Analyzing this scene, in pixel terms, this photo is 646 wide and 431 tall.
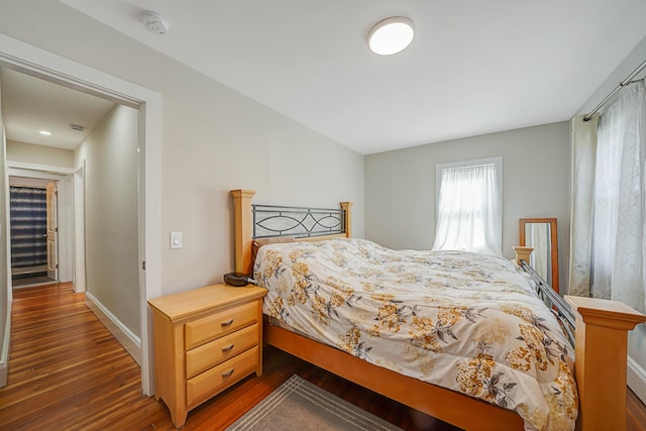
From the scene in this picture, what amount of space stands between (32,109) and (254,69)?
2659 millimetres

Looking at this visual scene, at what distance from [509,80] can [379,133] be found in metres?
1.55

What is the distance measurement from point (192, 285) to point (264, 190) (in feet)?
3.68

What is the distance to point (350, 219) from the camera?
390cm

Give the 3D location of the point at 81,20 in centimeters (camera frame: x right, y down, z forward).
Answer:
(-140, -113, 140)

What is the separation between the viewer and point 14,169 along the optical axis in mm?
3869

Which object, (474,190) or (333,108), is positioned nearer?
(333,108)

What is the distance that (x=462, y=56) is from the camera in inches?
70.0

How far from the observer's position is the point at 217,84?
2.11 meters

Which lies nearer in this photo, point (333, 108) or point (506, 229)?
point (333, 108)

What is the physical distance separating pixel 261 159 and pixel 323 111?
2.93ft

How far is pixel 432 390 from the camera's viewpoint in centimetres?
130

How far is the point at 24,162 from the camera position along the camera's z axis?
3662 millimetres

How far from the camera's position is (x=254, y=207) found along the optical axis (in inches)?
96.3

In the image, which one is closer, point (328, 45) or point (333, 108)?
point (328, 45)

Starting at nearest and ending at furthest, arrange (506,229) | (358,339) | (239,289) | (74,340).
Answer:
(358,339), (239,289), (74,340), (506,229)

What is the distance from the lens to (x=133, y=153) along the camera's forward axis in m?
2.23

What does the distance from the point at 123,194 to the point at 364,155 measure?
3.58 metres

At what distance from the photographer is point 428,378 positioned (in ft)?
4.10

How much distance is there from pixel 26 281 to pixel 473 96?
25.7 feet

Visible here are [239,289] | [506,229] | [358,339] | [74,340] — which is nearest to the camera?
[358,339]

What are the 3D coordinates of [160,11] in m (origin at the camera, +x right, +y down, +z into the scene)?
(-0.94, -1.19, 1.41)

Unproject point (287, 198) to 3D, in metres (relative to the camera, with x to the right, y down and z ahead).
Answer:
(-0.42, -0.20, 2.84)
